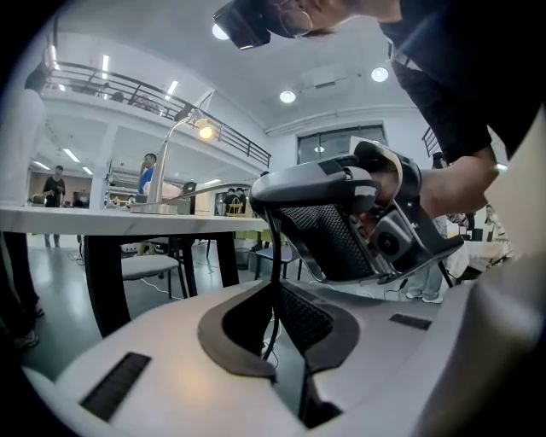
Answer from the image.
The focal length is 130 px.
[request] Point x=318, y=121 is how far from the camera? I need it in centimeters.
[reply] About 420cm.
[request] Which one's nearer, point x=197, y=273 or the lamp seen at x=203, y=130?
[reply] The lamp seen at x=203, y=130.
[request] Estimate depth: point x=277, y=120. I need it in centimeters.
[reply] About 502cm.
